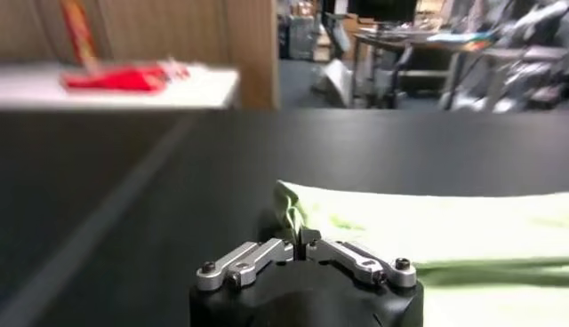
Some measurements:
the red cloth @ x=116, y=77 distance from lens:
30.2 in
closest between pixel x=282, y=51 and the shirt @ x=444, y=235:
the shirt @ x=444, y=235
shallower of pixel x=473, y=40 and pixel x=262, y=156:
pixel x=262, y=156
